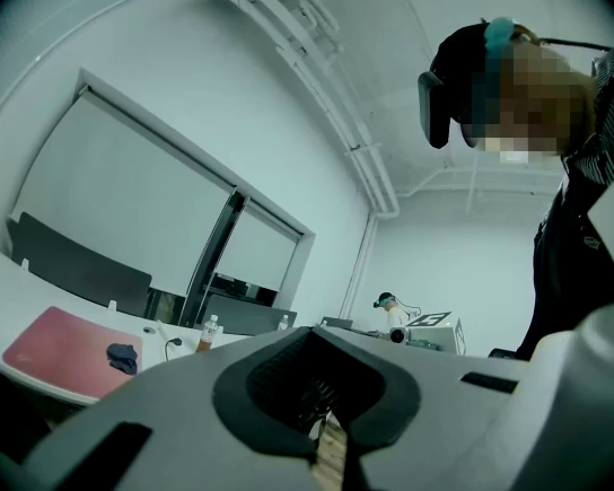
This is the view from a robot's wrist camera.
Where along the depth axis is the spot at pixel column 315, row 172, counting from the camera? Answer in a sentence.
The z-distance from the camera to the spot at pixel column 315, row 172 is 1.60 m.
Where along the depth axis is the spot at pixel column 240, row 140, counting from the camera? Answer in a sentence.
The z-distance from the camera to the spot at pixel column 240, row 140 is 1.03 m.
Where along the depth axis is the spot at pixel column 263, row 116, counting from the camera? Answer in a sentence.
The z-distance from the camera to the spot at pixel column 263, row 116 is 1.13 m.
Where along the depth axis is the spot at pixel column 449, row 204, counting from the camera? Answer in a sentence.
The z-distance from the camera to the spot at pixel column 449, row 204 is 2.09 m.
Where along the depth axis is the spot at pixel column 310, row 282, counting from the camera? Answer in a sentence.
The z-distance from the camera to the spot at pixel column 310, row 282 is 1.67 m.
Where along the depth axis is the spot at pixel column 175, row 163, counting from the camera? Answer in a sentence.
The z-distance from the camera to the spot at pixel column 175, row 163 is 0.87 m.
